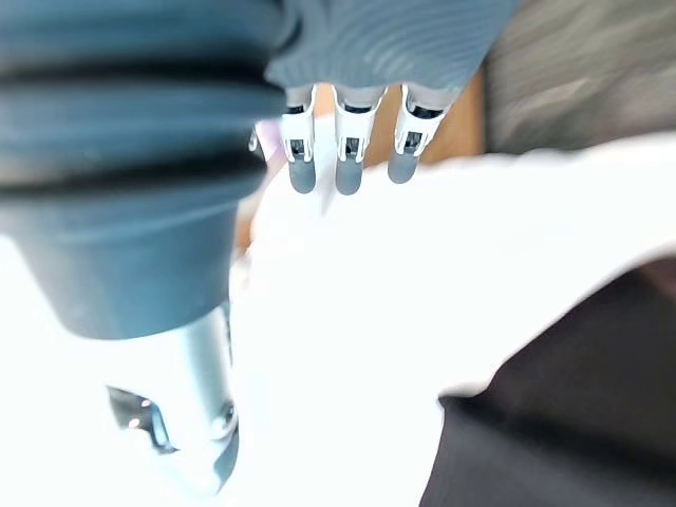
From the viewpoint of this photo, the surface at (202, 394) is 9.9 cm away.
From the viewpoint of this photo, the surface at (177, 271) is 6.7 cm away.
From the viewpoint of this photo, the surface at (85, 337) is 7.8 cm away.
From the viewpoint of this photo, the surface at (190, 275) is 7.3 cm away.
